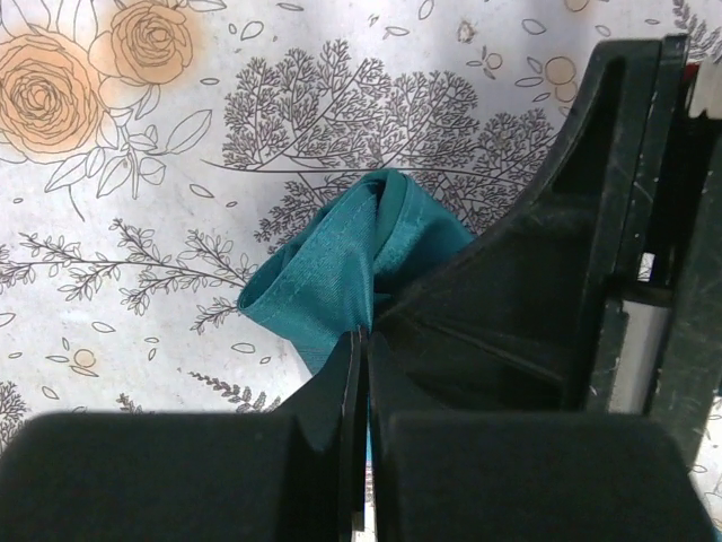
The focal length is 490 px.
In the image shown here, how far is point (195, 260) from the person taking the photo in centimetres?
17.6

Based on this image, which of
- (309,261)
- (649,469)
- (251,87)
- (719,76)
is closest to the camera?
(649,469)

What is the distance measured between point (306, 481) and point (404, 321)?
0.105m

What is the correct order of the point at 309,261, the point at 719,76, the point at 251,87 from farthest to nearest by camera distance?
the point at 251,87 > the point at 309,261 > the point at 719,76

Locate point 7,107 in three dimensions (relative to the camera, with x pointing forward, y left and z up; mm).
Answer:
(164, 118, 55)

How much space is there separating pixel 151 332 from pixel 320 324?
0.236 feet

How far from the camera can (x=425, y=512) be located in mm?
30

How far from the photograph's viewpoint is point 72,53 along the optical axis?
162 millimetres

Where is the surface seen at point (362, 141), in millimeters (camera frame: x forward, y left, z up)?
(172, -1, 46)

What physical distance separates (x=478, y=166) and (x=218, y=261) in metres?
0.101

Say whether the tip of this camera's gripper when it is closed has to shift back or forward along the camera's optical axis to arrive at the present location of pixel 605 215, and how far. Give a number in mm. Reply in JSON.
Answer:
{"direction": "back", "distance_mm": 50}

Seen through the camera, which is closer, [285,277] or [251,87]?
[285,277]

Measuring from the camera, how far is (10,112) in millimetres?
164

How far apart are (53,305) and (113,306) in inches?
0.83

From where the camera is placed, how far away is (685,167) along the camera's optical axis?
0.096 m

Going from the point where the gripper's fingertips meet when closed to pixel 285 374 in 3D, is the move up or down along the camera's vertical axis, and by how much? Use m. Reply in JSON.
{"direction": "down", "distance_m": 0.019}

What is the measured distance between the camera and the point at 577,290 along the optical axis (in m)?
0.120

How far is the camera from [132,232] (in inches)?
6.83

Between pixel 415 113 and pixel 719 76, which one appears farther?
pixel 415 113

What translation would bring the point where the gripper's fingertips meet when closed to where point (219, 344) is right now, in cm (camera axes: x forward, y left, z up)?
(3.3, 5.4, -0.7)

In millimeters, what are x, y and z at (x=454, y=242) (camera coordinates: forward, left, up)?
(161, -31, 10)

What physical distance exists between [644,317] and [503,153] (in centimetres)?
9.6

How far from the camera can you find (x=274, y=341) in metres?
0.184

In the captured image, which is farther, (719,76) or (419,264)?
(419,264)

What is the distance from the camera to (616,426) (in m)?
0.033

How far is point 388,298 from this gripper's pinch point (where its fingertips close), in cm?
1.5

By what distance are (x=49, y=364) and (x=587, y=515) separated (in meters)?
0.200
